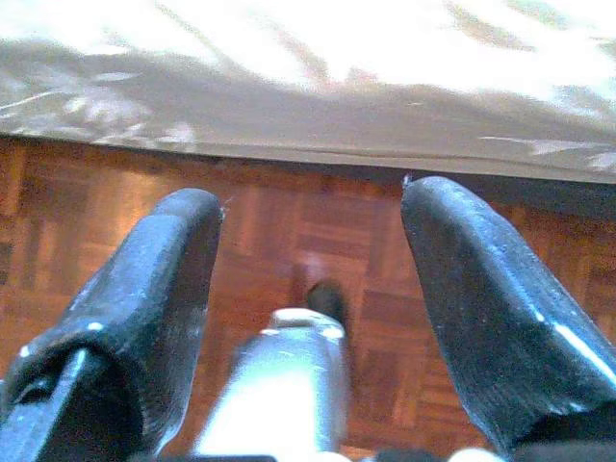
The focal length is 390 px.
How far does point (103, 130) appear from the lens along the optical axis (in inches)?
17.90

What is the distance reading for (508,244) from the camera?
0.216 feet

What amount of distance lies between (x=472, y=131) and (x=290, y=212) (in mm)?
394

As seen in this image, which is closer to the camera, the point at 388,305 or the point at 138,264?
the point at 138,264

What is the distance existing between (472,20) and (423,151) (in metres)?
0.150

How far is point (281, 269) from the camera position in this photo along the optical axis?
0.698 m

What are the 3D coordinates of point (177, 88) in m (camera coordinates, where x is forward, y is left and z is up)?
(0.343, 0.113, 0.122)

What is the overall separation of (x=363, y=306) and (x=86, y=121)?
50.8 cm

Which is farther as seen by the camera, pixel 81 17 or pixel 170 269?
pixel 81 17

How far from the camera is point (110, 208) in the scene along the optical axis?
700 millimetres

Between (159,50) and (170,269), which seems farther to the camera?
(159,50)

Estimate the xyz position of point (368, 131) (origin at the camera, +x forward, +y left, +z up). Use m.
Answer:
(0.371, -0.061, 0.091)

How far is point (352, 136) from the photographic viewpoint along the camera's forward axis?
1.263 feet

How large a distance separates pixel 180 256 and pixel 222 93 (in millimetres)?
304

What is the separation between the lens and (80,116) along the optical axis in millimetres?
425

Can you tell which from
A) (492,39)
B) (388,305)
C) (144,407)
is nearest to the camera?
(144,407)

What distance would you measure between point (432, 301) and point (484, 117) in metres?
0.289

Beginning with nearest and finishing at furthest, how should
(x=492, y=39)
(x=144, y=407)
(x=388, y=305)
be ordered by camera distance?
1. (x=144, y=407)
2. (x=492, y=39)
3. (x=388, y=305)

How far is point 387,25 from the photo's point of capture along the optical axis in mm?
273

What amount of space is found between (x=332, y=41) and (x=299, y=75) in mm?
36

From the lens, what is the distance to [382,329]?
0.688 meters

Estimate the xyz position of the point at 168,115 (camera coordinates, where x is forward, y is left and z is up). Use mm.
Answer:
(401, 141, 115)

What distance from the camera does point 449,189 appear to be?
85 millimetres
